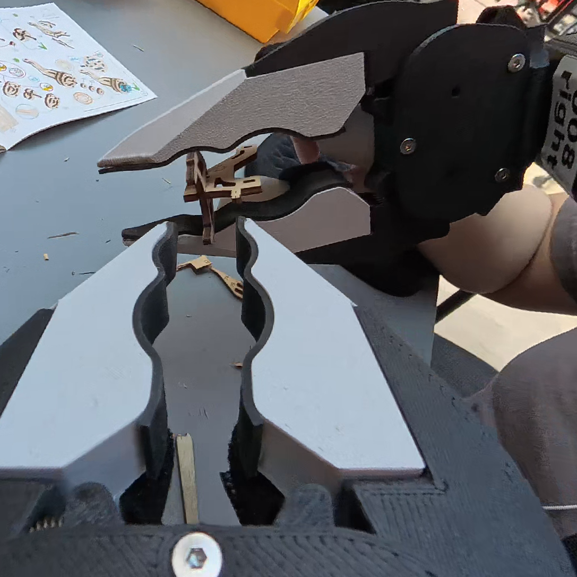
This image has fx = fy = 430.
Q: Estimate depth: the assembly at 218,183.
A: 6.2 in
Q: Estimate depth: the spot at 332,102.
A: 6.0 in
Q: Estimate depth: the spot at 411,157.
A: 6.6 in
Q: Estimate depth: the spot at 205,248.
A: 6.7 in
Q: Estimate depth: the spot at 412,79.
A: 6.0 in
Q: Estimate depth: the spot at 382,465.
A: 2.7 in
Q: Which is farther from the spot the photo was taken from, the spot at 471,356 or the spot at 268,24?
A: the spot at 471,356
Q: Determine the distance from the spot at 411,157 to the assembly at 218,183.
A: 2.9 in
